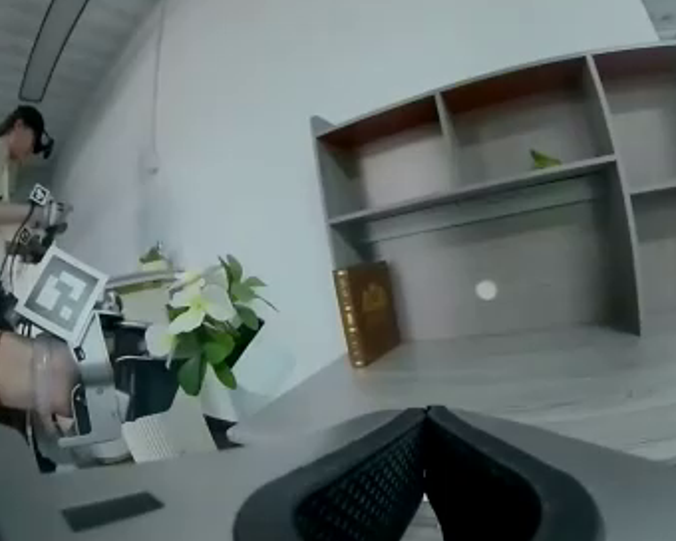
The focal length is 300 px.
The real-world distance between the spot at (283, 130) and the flowers @ (211, 317) is approximately 852 mm.
The real-world distance between the spot at (307, 211) and the spot at (225, 162) is approximately 442 mm.
The real-world distance between the spot at (647, 201) and the spot at (338, 231) is approximately 707 mm.
The real-world distance between the spot at (474, 136) and the spot at (293, 364) is approximately 886 mm.
The z-distance from the camera to the spot at (225, 162) is 1097 mm.
The spot at (647, 201) lies at roughly 401 mm from the camera.
The z-distance from the camera to the flowers @ (211, 317) is 229 mm.
The range from the camera to the spot at (283, 130) is 929 mm.
